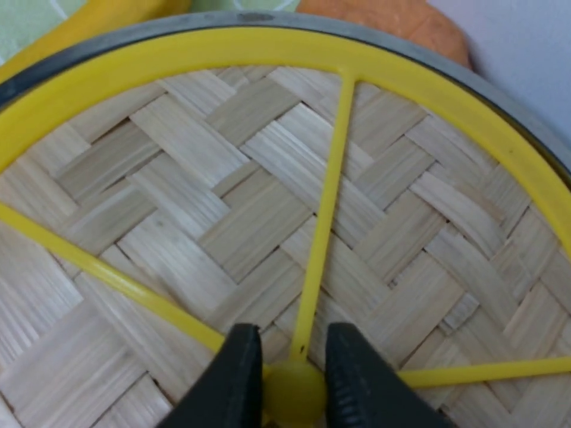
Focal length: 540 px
[request] I need to know which of the point at column 529, row 87 and the point at column 316, row 63 is farther from the camera.
[reply] The point at column 529, row 87.
[request] Tell me if the point at column 456, row 22 is farther away than the point at column 57, row 257. Reply YES or NO.
[reply] YES.
[request] Does the point at column 16, row 25 lie beyond 200 millimetres of the camera? Reply YES or NO.
[reply] YES.
[request] How far is the point at column 320, row 57 from where the picture was taken?
[reply] 170 millimetres.
